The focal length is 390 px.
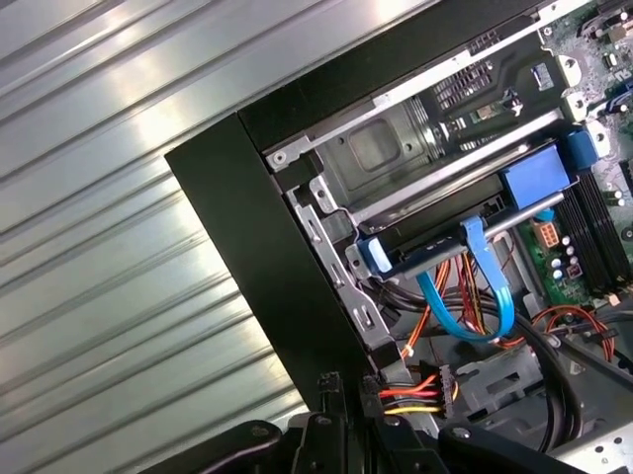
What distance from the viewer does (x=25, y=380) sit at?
35.6 cm

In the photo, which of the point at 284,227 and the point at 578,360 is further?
the point at 578,360

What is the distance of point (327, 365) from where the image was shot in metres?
0.17

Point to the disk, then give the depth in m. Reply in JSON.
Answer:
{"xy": [465, 230], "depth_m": 0.174}

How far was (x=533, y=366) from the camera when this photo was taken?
11.70 inches

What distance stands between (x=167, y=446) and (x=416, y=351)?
0.827 feet

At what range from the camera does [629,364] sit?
353mm

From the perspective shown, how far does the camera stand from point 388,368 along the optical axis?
181mm

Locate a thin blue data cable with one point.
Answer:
[505, 308]

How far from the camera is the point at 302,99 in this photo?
0.16 m

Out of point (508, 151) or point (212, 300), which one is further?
point (212, 300)

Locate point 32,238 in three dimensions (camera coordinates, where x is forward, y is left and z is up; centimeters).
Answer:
(33.8, 24.9, 0.3)

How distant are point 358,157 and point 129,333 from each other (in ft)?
0.84

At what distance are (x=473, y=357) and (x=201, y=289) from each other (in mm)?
248

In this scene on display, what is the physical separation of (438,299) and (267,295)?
114 millimetres

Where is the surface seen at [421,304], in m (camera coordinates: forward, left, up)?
(0.277, -0.075, -0.045)

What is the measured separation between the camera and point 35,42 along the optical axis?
0.32 metres

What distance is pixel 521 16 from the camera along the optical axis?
0.16 meters
